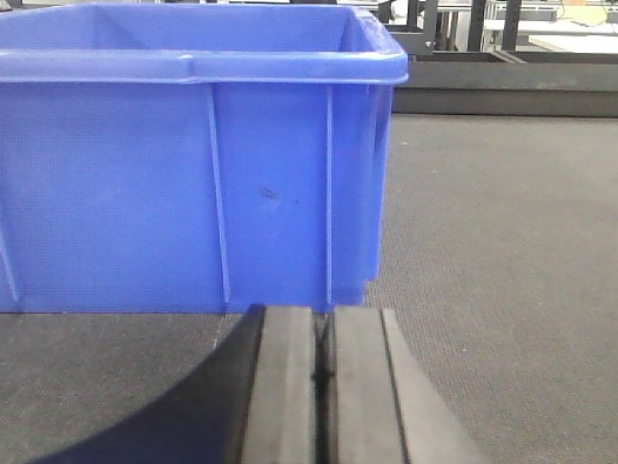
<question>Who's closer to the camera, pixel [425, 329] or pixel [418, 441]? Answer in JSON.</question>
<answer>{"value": "pixel [418, 441]"}</answer>
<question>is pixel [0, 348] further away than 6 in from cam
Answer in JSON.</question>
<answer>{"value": true}</answer>
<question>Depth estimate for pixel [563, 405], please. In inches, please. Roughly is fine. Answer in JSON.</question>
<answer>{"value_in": 12}</answer>
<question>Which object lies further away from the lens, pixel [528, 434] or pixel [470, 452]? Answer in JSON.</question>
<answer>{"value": "pixel [528, 434]"}</answer>
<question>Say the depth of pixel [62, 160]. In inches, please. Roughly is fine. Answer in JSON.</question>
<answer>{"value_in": 13}</answer>
